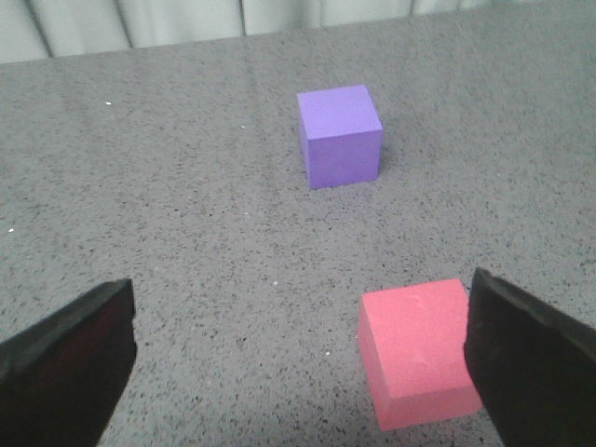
Query: Tell me how far into the scene pixel <154, 41> sits, measured from the camera. (in cm)
Result: 57.1 cm
Query: Who is nearer to the camera, the pink cube @ <419, 354> or pixel <200, 200>?
Result: the pink cube @ <419, 354>
Query: What distance is pixel <254, 269> from the camera at (cm)?
Result: 35.5 cm
Query: If I'm looking through this camera, how far away is pixel <100, 362> (cm)?
Result: 8.1 cm
